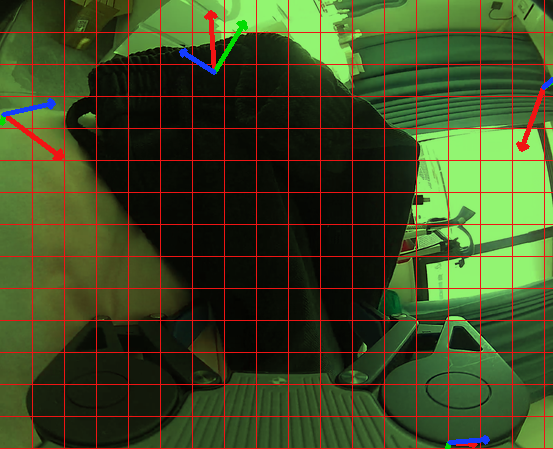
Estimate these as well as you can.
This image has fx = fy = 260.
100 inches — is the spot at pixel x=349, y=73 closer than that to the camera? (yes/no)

yes

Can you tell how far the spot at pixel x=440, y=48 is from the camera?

around 43.6 inches

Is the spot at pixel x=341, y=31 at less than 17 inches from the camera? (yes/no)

no

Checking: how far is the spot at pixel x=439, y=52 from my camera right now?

around 44.1 inches

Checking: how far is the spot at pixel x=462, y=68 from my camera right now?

around 43.3 inches

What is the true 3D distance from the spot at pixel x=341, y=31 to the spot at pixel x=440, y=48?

around 29.7 inches

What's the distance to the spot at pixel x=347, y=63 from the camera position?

around 48.0 inches

